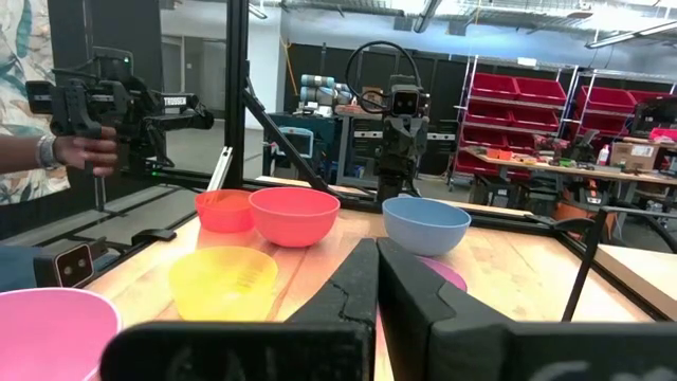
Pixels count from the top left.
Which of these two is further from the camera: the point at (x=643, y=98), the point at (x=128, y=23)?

the point at (x=643, y=98)

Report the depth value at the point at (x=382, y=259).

about 0.09 metres

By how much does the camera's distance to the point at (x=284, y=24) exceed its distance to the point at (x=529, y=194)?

about 1.65 metres

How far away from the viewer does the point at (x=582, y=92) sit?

about 3.62 metres

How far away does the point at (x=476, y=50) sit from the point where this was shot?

about 4.26 metres

